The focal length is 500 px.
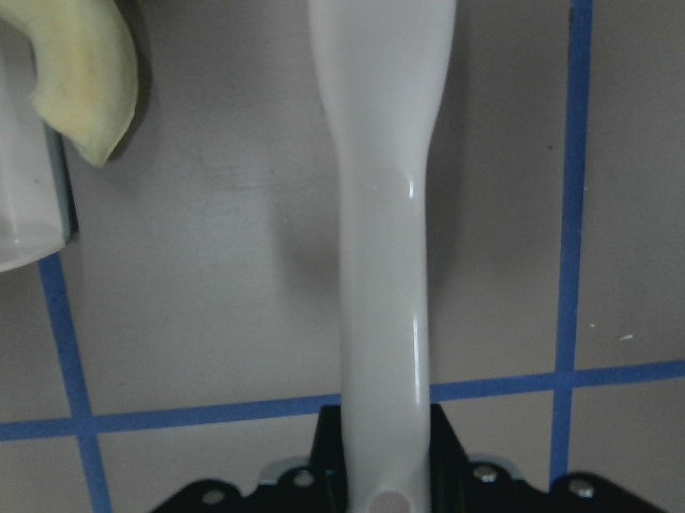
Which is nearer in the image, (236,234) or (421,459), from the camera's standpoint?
(421,459)

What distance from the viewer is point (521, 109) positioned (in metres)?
0.219

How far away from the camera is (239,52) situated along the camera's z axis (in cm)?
20.5

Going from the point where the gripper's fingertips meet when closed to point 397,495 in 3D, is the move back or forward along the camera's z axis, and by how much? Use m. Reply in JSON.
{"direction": "back", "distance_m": 0.038}

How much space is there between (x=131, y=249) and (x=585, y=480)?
0.637 feet

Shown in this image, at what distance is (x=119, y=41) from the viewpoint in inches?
7.53

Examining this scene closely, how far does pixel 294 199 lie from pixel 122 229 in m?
0.077

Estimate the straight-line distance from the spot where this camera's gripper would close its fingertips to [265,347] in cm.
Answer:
9.3

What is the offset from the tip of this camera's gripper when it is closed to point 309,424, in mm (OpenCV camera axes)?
(-29, 26, 89)

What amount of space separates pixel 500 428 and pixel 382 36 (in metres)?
0.211

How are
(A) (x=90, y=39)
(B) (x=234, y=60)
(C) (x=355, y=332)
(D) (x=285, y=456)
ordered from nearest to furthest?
(C) (x=355, y=332), (A) (x=90, y=39), (B) (x=234, y=60), (D) (x=285, y=456)

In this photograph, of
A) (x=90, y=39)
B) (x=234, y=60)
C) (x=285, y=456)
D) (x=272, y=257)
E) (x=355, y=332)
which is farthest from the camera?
(x=285, y=456)

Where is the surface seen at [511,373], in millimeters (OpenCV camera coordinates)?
(84, 58, 250)

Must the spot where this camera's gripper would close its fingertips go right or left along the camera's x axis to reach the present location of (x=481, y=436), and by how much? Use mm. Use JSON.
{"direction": "right", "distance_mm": 59}

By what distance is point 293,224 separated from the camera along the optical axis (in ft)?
0.736

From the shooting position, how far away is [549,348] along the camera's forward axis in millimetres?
248

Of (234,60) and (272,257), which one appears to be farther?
(272,257)

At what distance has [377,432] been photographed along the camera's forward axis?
12.1cm

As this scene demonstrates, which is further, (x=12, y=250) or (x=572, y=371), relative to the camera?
(x=572, y=371)

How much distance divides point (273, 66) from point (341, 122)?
3.90 inches

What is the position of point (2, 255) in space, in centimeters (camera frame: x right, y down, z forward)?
(-15.0, -0.1, 21.7)

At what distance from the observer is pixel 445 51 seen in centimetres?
12.4

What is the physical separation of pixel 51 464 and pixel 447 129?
0.817 ft

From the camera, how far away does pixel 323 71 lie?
125 millimetres

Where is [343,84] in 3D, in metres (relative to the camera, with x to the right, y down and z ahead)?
(0.000, -0.043, 0.122)

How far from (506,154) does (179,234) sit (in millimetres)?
151

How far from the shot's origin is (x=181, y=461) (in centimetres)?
24.9
